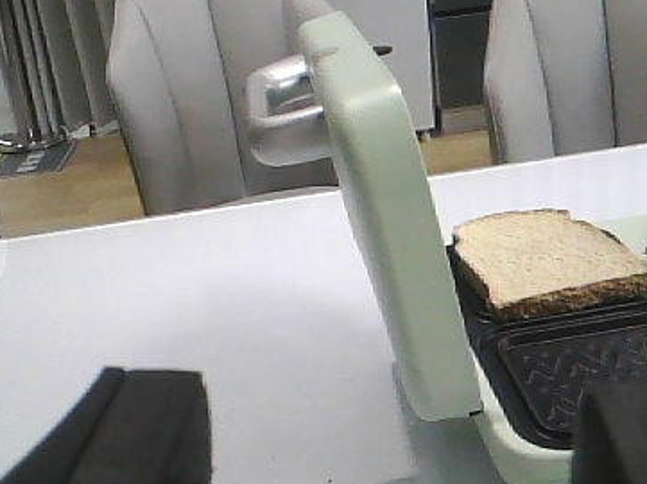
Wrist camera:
Input: The toasting bread at (545,266) is how far from the camera in mm?
Output: 568
Input: what is distance of the sandwich maker at (570,375) to the camera
Answer in mm.
Output: 483
Input: In three-dimensional space, how far apart are the point at (241,402) and the toasting bread at (545,266) in mm?
Output: 223
Input: Estimate the distance that separates the sandwich maker at (570,375) and the point at (255,24). Answer in mm.
Output: 1395
Input: I'd like to know which is nearer the camera: the point at (339,319) or the point at (255,24).
Output: point at (339,319)
Input: What's the camera depth reading for the point at (241,402) in mm?
Output: 599
Input: Give the depth of the point at (253,388) relative to the camera. Answer in mm.
Output: 613
Input: I'm trying to tell which is farther from the camera, the point at (633,97) or the point at (418,361).
Output: point at (633,97)
